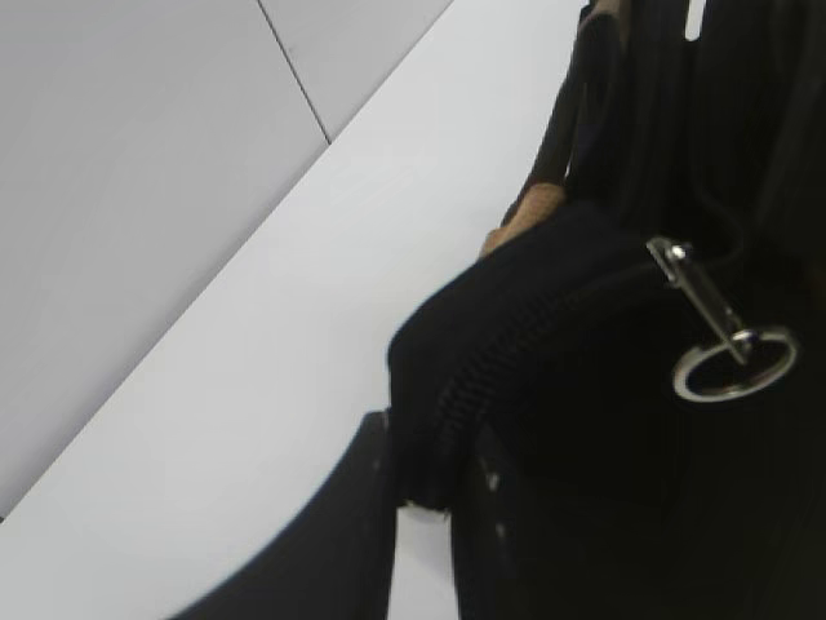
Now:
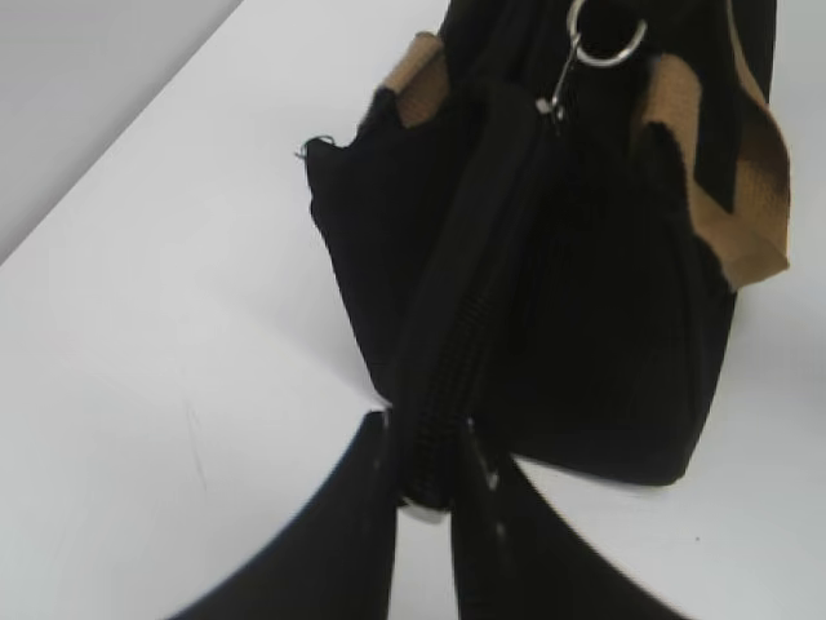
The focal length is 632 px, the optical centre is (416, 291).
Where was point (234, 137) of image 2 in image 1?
[297, 312]
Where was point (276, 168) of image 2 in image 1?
[341, 342]
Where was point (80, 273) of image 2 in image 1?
[136, 467]
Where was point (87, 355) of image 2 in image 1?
[139, 566]
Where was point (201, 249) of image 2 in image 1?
[264, 435]
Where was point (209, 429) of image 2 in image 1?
out of view
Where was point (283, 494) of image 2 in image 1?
out of view
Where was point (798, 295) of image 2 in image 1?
out of view
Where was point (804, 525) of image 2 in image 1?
out of view
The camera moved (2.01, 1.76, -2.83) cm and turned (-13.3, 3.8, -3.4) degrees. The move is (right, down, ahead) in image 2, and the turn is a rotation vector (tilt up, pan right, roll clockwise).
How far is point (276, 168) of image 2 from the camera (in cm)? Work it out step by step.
In image 1: (341, 342)
Lens distortion: small
Without the rotation = (341, 342) rotated by (13.3, -3.8, 3.4) degrees = (298, 188)
Shift in x = 298 − 276 = 22 px
Pixels from centre = 298 − 416 = -118 px
Depth = (focal length × move right − pixels from centre × move ahead) ÷ shift = (632 × 2.01 − (-118) × (-2.83)) ÷ 22 = (1270.32 − 333.94) ÷ 22 = 936.38 ÷ 22 = 42.6 cm
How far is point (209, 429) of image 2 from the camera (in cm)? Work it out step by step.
In image 1: out of view, so can't triangulate
Depth by eye ≈ 35.1 cm
